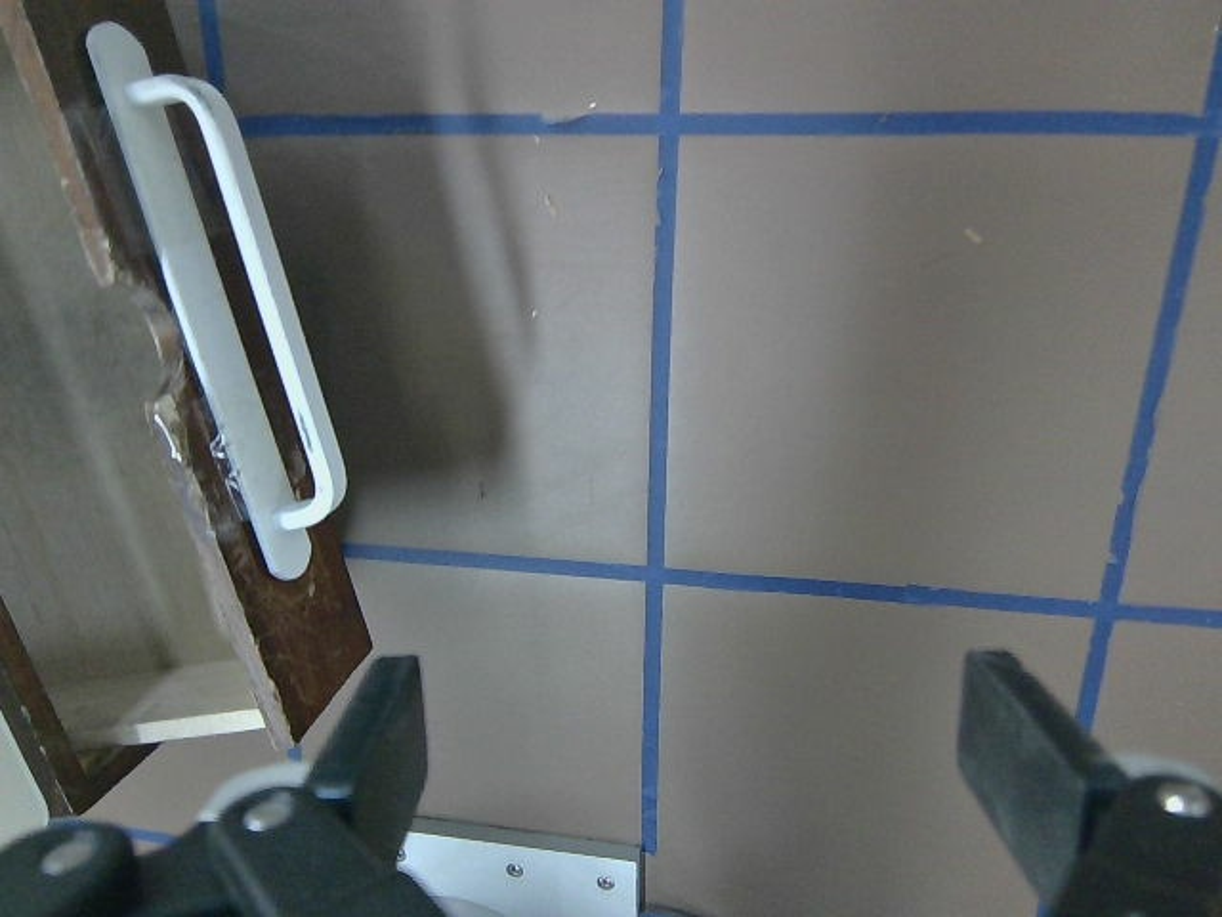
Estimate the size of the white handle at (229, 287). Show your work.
Real span ≈ 16.7 cm
Opposite edges: (159, 76), (308, 524)
Span in the image = √((308 - 159)² + (524 - 76)²) = 472 px
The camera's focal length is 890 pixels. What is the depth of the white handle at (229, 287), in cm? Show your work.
Distance from the camera = focal length · real span / span in the image = 890 · 16.7 / 472 = 31.5 cm
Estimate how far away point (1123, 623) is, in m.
0.461
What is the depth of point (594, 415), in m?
0.479
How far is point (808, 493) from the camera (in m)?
0.470
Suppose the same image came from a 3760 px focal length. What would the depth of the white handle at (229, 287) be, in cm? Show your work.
Distance from the camera = focal length · real span / span in the image = 3760 · 16.7 / 472 = 133.0 cm
